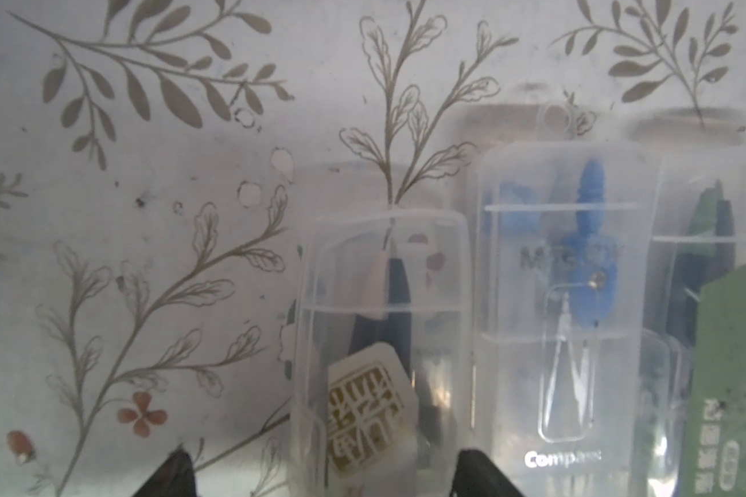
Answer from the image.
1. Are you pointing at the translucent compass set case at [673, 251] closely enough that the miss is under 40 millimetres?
no
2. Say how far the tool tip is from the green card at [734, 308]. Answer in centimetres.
11.0 centimetres
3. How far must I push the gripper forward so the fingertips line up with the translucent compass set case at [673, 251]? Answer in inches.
1.2 inches
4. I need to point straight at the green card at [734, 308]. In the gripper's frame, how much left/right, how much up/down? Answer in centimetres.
right 10.3 centimetres / up 3.1 centimetres
